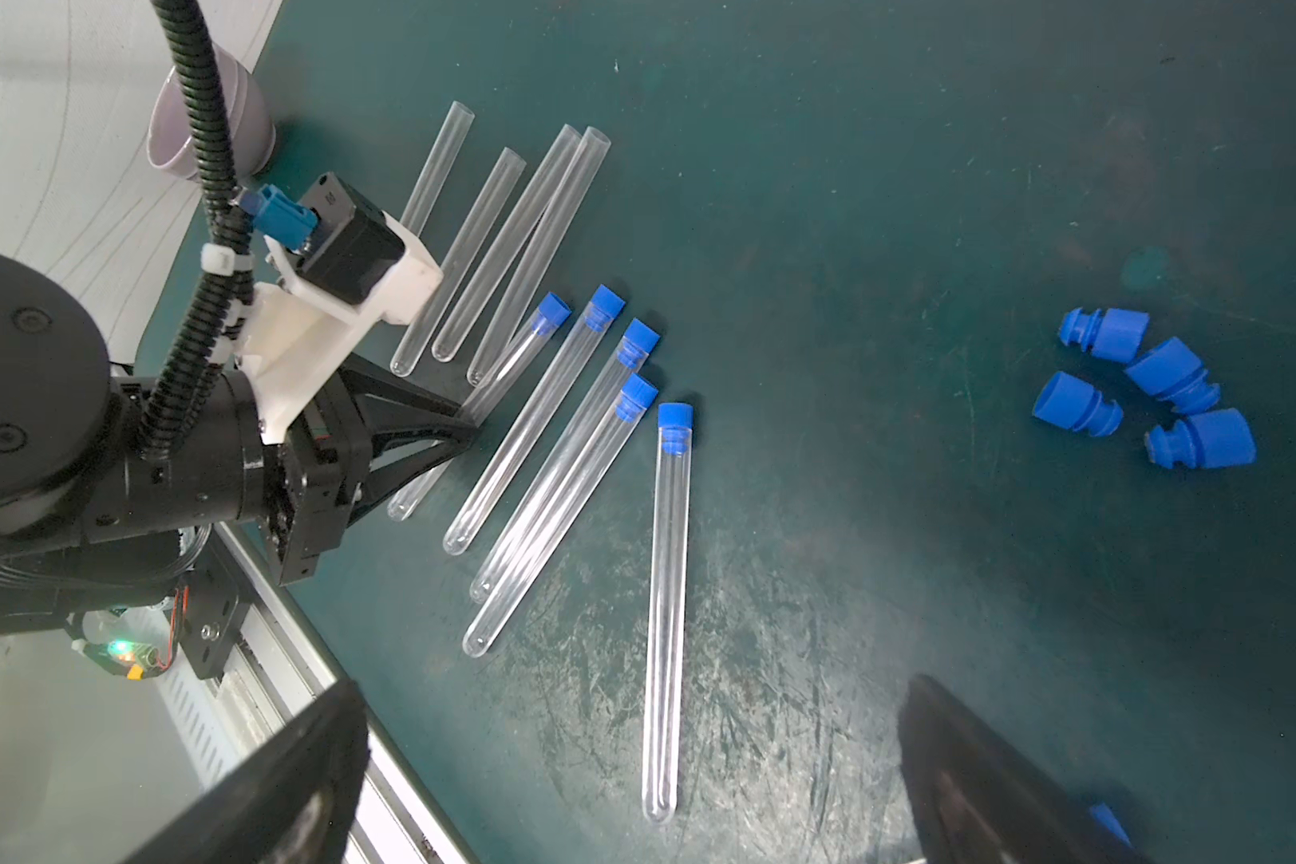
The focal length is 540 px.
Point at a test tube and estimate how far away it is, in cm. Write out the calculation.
Pixel: (594, 147)
Edges: (472, 383), (600, 133)
Span in pixels = sqrt((600 - 472)^2 + (383 - 133)^2) = 281 px
True span: about 15.5 cm
Depth = focal length * true span / span in pixels = 540 * 15.5 / 281 = 29.8 cm
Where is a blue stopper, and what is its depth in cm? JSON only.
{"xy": [1072, 406], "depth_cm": 17.4}
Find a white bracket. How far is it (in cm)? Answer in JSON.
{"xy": [301, 333], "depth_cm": 20.8}
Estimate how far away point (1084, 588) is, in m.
0.172
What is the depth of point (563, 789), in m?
0.243
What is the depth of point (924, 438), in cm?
20.2
